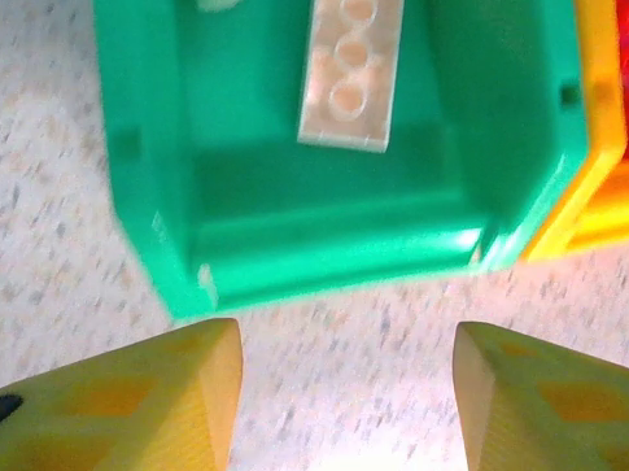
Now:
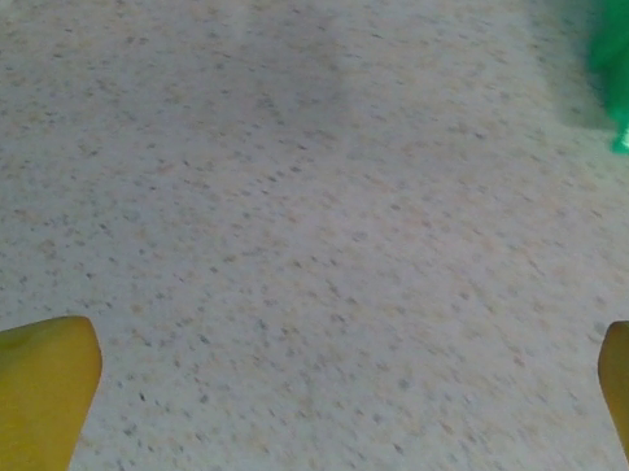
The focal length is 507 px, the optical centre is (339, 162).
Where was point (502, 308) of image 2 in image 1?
out of view
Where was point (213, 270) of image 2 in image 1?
out of view
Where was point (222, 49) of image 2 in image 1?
out of view
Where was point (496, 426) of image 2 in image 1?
out of view
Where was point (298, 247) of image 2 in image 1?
out of view
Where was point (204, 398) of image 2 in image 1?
out of view
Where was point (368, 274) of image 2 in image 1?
out of view
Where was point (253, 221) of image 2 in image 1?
out of view
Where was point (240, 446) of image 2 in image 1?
out of view
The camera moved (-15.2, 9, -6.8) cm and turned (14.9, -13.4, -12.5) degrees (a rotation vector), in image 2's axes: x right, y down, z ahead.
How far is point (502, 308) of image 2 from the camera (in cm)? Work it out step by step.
Same point in image 1: out of view, so can't triangulate
Depth by eye ≈ 23.7 cm
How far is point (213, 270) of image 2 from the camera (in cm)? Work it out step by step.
Same point in image 1: out of view, so can't triangulate
Depth by eye ≈ 24.3 cm
